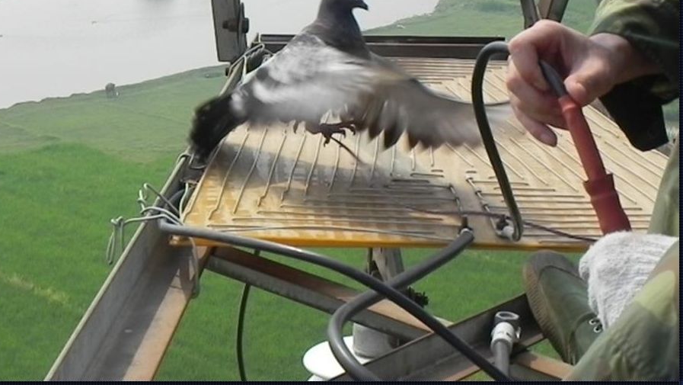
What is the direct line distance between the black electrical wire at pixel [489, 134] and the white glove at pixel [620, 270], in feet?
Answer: 1.1
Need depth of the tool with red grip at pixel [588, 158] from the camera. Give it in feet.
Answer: 5.4
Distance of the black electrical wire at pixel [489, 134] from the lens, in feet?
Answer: 6.0
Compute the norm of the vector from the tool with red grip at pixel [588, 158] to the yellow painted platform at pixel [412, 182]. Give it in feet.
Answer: 2.1
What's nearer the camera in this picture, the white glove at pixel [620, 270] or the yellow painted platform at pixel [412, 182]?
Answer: white glove
